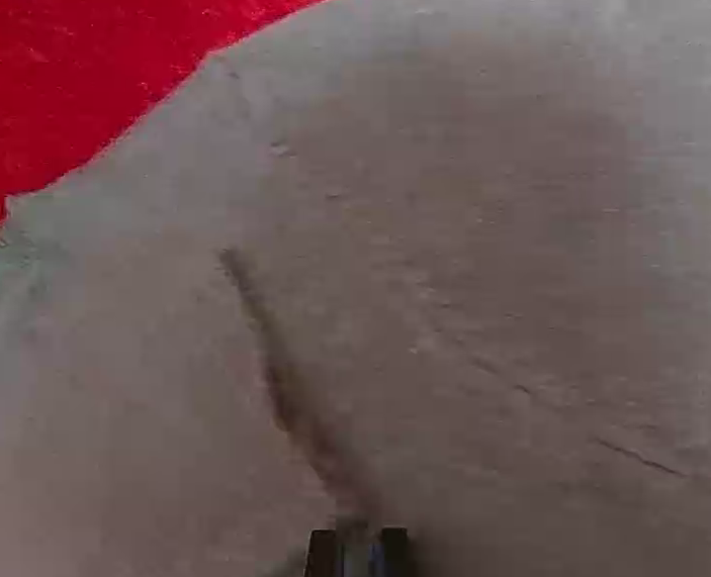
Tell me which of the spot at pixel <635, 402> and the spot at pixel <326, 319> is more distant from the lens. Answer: The spot at pixel <326, 319> is further away.
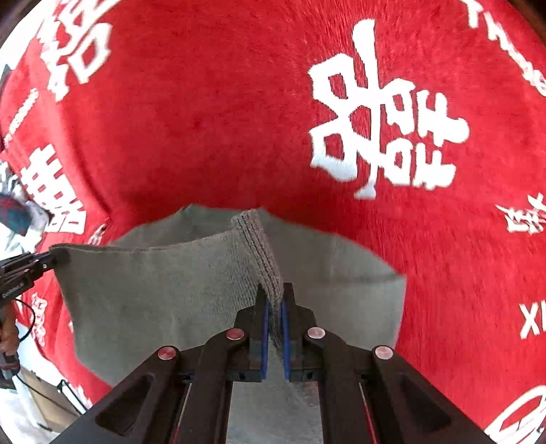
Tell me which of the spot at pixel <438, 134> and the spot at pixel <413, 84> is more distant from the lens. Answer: The spot at pixel <438, 134> is further away.
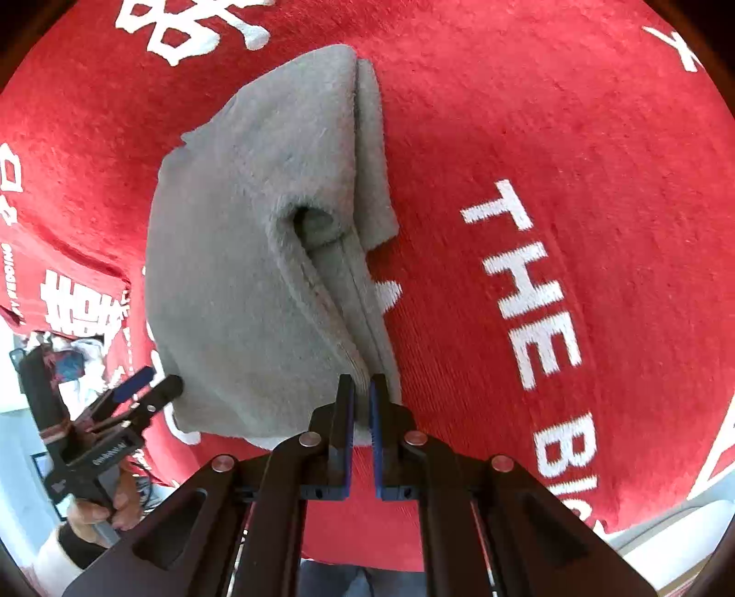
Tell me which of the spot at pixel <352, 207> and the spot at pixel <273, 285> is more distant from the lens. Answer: The spot at pixel <273, 285> is further away.
